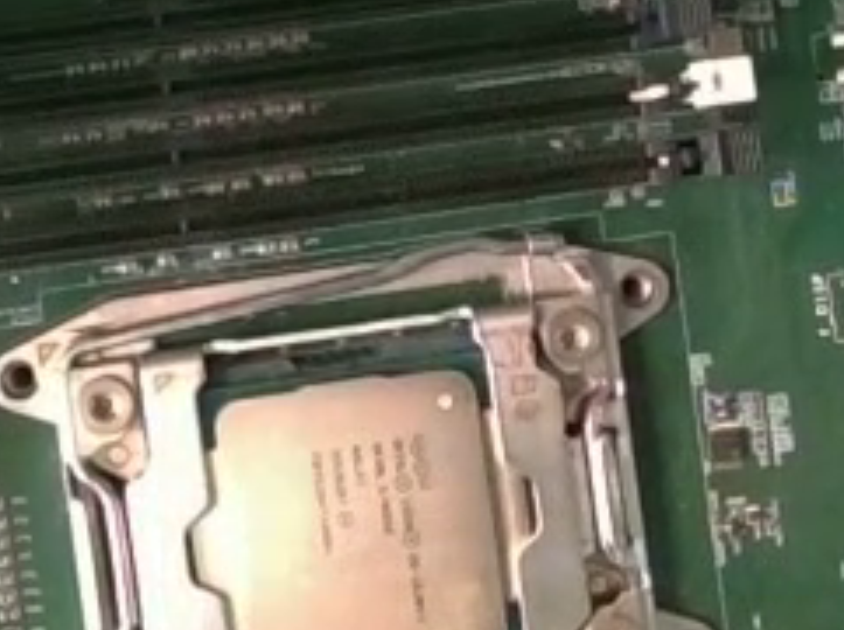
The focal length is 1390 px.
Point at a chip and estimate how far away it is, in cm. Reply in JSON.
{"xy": [348, 540], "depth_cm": 20.1}
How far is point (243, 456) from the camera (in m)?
0.200
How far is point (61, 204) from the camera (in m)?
0.206
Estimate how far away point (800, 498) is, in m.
0.215
